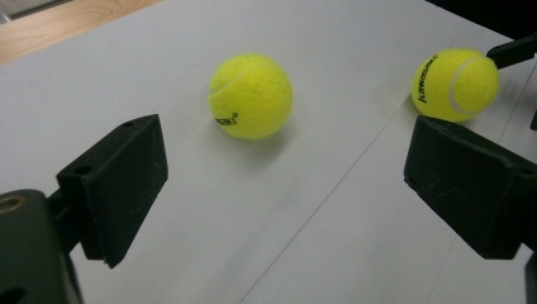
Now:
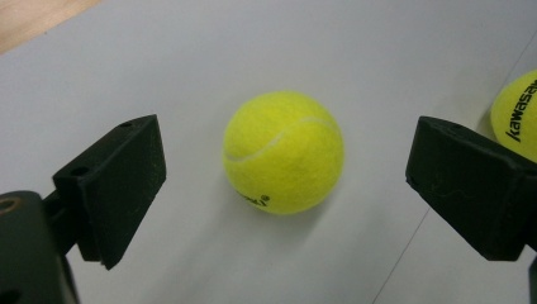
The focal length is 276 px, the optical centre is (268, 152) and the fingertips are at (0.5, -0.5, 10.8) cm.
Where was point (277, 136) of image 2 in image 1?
[242, 71]
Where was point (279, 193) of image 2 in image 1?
[244, 108]
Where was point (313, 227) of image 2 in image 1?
[275, 158]
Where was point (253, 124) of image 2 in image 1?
[228, 66]
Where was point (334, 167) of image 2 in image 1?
[282, 96]
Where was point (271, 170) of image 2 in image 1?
[238, 92]
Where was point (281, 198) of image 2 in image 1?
[246, 113]
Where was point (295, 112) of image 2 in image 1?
[255, 59]
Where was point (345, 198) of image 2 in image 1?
[300, 141]
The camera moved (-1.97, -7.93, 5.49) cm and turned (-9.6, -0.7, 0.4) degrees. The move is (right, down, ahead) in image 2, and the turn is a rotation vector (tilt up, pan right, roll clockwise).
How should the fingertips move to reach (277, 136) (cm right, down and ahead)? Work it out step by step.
Same point in image 1: (242, 71)
Lens distortion: small
With the camera's turn undone = (242, 71) rotated by (9.6, 0.7, -0.4) degrees = (243, 18)
Disparity in y = 18 - 136 = -118 px
Pixels from centre = 18 - 152 = -134 px
Depth = (focal length * move down - pixels from centre * move ahead) / disparity = (276 * (-7.93) - (-134) * 5.49) / (-118) = (-2188.68 - (-735.66)) / (-118) = -1453.02 / (-118) = 12.3 cm
Right of the camera = (x - centre x) * depth / focal length = (277 - 268) * 12.3 / 276 = 0.4 cm
Down from the camera = (y - centre y) * depth / focal length = (136 - 152) * 12.3 / 276 = -0.7 cm
Offset = (right, down, depth) - fingertips = (0.4, -0.7, 12.3) - (0.5, -0.5, 10.8) = (-0.1, -0.2, 1.5) cm
Between the fingers? no
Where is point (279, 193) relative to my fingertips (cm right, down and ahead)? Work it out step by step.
Same point in image 1: (244, 108)
Lens distortion: small
With the camera's turn undone = (244, 108) rotated by (9.6, 0.7, -0.4) degrees = (246, 59)
Disparity in y = 59 - 193 = -134 px
Pixels from centre = 59 - 152 = -93 px
Depth = (focal length * move down - pixels from centre * move ahead) / disparity = (276 * (-7.93) - (-93) * 5.49) / (-134) = (-2188.68 - (-510.57)) / (-134) = -1678.11 / (-134) = 12.5 cm
Right of the camera = (x - centre x) * depth / focal length = (279 - 268) * 12.5 / 276 = 0.5 cm
Down from the camera = (y - centre y) * depth / focal length = (193 - 152) * 12.5 / 276 = 1.9 cm
Offset = (right, down, depth) - fingertips = (0.5, 1.9, 12.5) - (0.5, -0.5, 10.8) = (0.0, 2.4, 1.7) cm
Between the fingers? no
